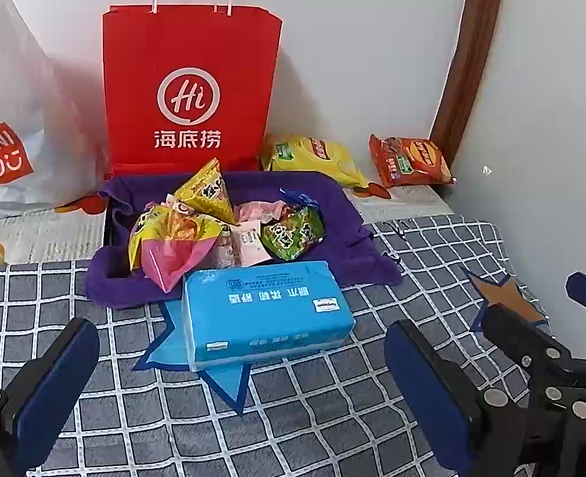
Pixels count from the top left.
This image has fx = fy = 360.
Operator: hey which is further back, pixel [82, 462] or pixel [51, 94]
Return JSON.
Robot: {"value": "pixel [51, 94]"}
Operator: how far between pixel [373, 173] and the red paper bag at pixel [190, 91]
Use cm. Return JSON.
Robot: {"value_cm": 40.8}
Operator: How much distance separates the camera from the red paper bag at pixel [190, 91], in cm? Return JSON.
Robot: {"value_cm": 43.0}
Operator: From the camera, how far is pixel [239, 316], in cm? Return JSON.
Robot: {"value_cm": 31.1}
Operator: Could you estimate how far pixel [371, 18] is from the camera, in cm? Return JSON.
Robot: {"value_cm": 56.3}
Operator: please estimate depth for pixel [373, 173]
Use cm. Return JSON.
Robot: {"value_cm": 70.4}
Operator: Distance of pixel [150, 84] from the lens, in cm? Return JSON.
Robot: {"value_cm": 40.5}
